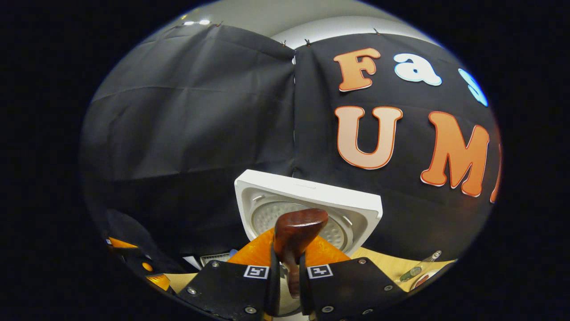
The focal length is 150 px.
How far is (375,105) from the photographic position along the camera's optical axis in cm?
48.4

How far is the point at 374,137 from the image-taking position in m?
0.519

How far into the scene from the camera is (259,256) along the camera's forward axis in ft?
0.282

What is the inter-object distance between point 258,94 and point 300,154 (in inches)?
19.49

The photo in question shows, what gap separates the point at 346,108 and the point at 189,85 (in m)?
0.852

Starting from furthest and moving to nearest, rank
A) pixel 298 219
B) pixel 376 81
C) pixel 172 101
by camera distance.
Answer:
1. pixel 172 101
2. pixel 376 81
3. pixel 298 219

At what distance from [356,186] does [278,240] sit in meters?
0.617

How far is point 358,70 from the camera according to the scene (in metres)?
0.493

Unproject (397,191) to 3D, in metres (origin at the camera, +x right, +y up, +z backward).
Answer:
(0.454, -0.129, -0.445)

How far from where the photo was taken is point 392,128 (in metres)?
0.446

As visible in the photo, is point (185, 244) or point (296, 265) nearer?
point (296, 265)

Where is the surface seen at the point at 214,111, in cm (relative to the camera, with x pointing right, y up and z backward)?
(-38.7, 31.8, -66.2)

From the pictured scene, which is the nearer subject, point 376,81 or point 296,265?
point 296,265

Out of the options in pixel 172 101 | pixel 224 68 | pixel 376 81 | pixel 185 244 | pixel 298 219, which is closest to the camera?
pixel 298 219

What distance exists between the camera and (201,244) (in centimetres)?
81.2

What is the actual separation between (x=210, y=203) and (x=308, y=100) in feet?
3.134

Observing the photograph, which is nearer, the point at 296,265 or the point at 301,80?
the point at 296,265

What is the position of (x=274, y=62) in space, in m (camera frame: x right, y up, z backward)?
(-0.081, 0.784, -0.747)

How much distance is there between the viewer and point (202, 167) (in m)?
0.730

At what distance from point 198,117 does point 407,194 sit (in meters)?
1.065

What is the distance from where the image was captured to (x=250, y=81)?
707mm

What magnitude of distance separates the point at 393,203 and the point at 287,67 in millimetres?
1119

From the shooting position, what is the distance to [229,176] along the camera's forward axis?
817mm
